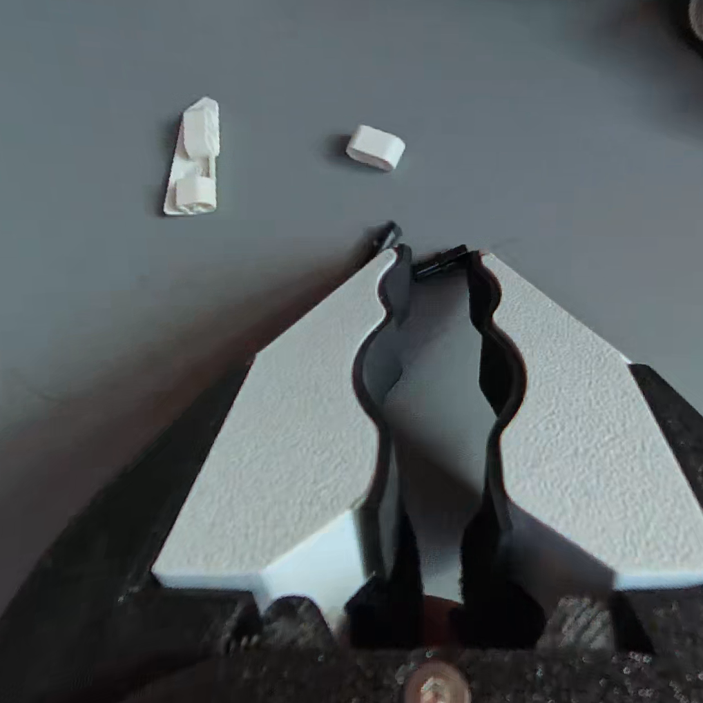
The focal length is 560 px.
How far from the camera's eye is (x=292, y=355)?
100mm

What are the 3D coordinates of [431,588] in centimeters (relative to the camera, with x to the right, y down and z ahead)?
(2.1, 5.7, 13.8)

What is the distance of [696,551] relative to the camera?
61 mm

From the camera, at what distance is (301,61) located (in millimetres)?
173

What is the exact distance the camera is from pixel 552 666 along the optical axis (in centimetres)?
5.1

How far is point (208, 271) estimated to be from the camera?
165mm

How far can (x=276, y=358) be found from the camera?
0.100 metres

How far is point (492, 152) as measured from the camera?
0.155m

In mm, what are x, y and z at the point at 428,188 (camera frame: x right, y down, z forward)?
(24, -48, 157)

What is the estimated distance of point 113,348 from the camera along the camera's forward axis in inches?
6.55

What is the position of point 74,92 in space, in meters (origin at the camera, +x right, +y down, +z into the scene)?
(-0.083, -0.082, 0.186)

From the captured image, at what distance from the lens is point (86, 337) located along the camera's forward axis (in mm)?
168

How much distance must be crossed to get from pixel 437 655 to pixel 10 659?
4.3 cm
